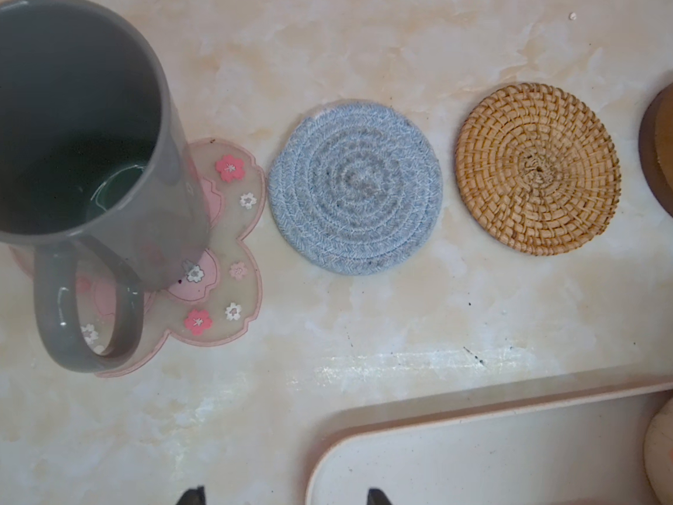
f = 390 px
Measured against the pink flower coaster at [205, 311], the grey-blue coaster at [357, 169] falls to the right in the image.
To place the grey-blue coaster at [357, 169] at the grey cup, the robot would have to move it horizontally to the left in the image.
The pink flower coaster at [205, 311] is the target; the vertical direction the grey-blue coaster at [357, 169] needs to travel in the image is down.
